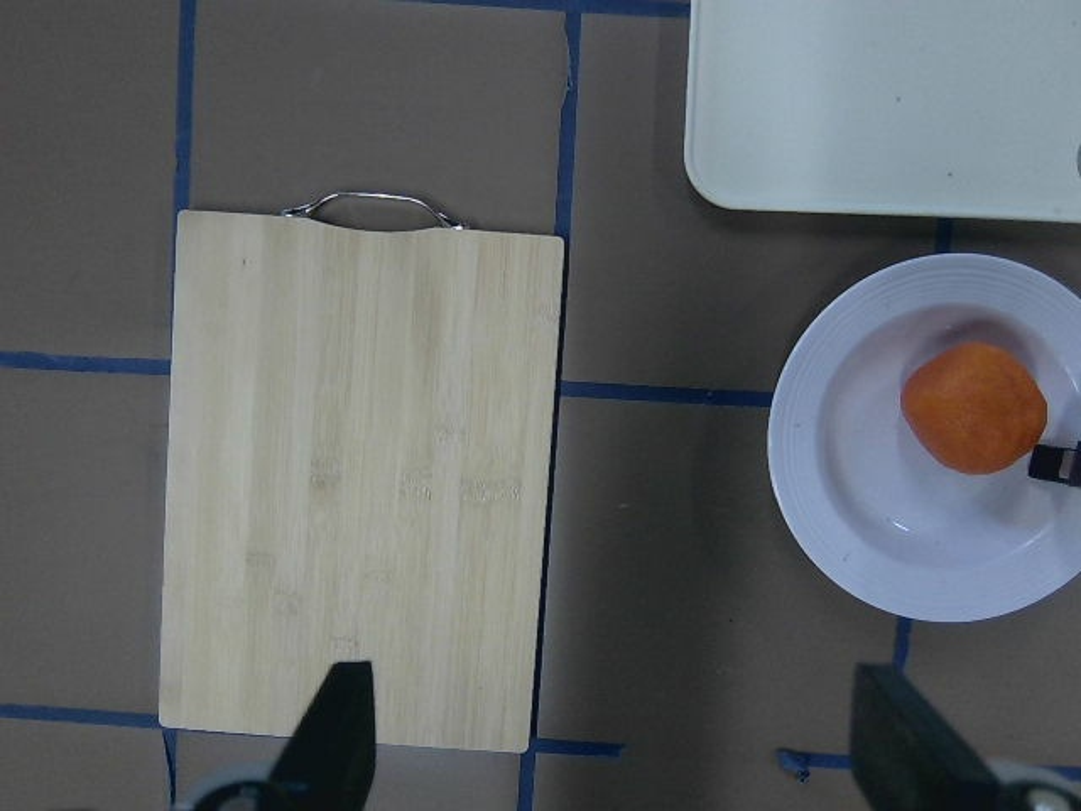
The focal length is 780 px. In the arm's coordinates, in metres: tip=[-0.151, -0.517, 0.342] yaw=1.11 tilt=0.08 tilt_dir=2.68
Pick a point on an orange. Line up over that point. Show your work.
Orange: at (973, 404)
Going straight down, the gripper lands at: (569, 478)
Error right in the image ≈ 0.233 m
Error up in the image ≈ 0.045 m
Image right, in the arm's axes = (cos(yaw), sin(yaw)) = (cos(1.11), sin(1.11)) = (0.445, 0.896)
Image up, in the arm's axes = (-sin(yaw), cos(yaw)) = (-0.896, 0.445)
Move = error right × image right + error up × image up = 0.233 × (0.445, 0.896) + 0.045 × (-0.896, 0.445) = (0.063, 0.229) m
Goal = tip + move = (-0.151, -0.517) + (0.063, 0.229) = (-0.088, -0.288) m
Distance to move = √(0.063² + 0.229²) = 0.238 m
Lined up already (within 0.02 m)? 0.238 ≥ 0.02, so no
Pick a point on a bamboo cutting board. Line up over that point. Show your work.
Bamboo cutting board: at (365, 375)
Going straight down, the gripper lands at: (569, 478)
Error right in the image ≈ -0.128 m
Error up in the image ≈ 0.069 m
Image right, in the arm's axes = (cos(yaw), sin(yaw)) = (cos(1.11), sin(1.11)) = (0.445, 0.896)
Image up, in the arm's axes = (-sin(yaw), cos(yaw)) = (-0.896, 0.445)
Move = error right × image right + error up × image up = -0.128 × (0.445, 0.896) + 0.069 × (-0.896, 0.445) = (-0.119, -0.084) m
Goal = tip + move = (-0.151, -0.517) + (-0.119, -0.084) = (-0.270, -0.601) m
Distance to move = √((-0.119)² + (-0.084)²) = 0.146 m
Lined up already (within 0.02 m)? 0.146 ≥ 0.02, so no
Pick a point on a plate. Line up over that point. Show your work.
Plate: at (921, 539)
Going straight down, the gripper lands at: (569, 478)
Error right in the image ≈ 0.224 m
Error up in the image ≈ -0.043 m
Image right, in the arm's axes = (cos(yaw), sin(yaw)) = (cos(1.11), sin(1.11)) = (0.445, 0.896)
Image up, in the arm's axes = (-sin(yaw), cos(yaw)) = (-0.896, 0.445)
Move = error right × image right + error up × image up = 0.224 × (0.445, 0.896) + (-0.043) × (-0.896, 0.445) = (0.138, 0.182) m
Goal = tip + move = (-0.151, -0.517) + (0.138, 0.182) = (-0.013, -0.335) m
Distance to move = √(0.138² + 0.182²) = 0.228 m
Lined up already (within 0.02 m)? 0.228 ≥ 0.02, so no
